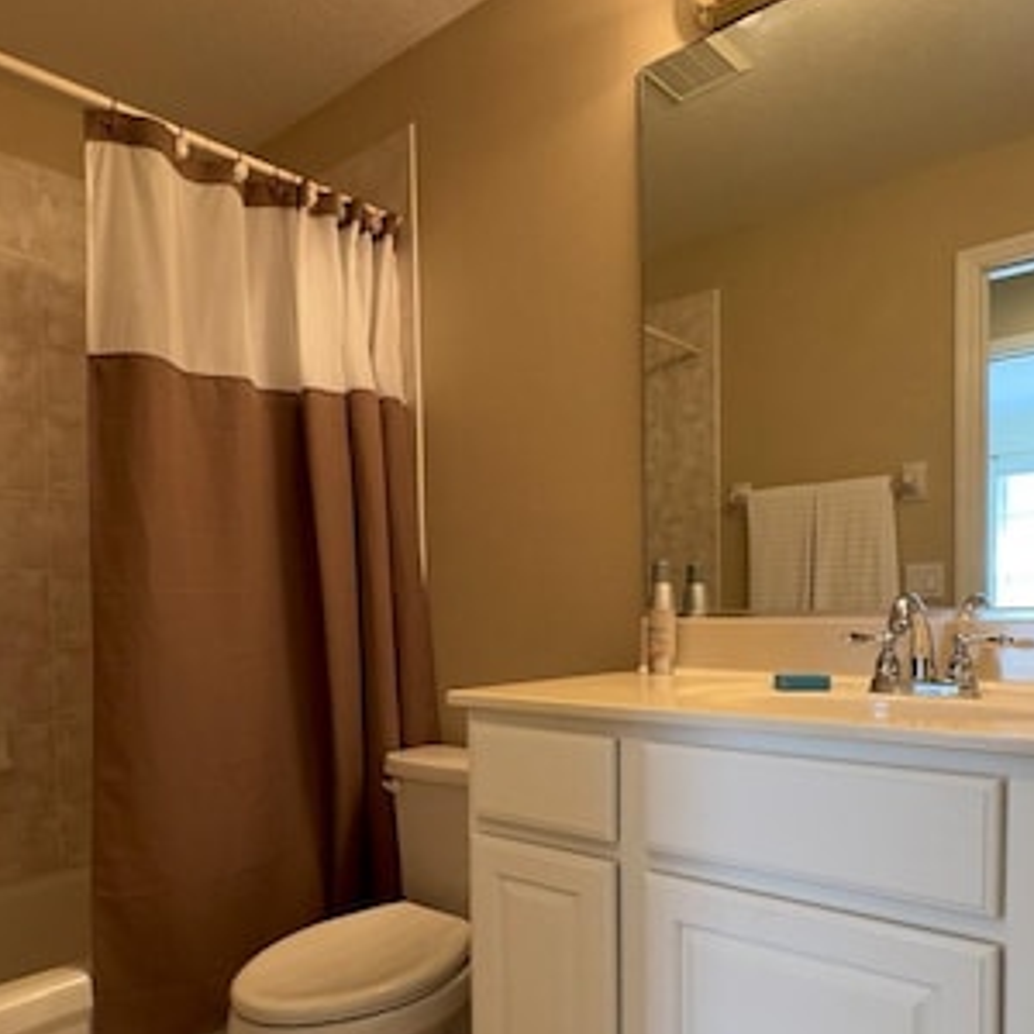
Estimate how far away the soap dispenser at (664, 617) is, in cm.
162.4
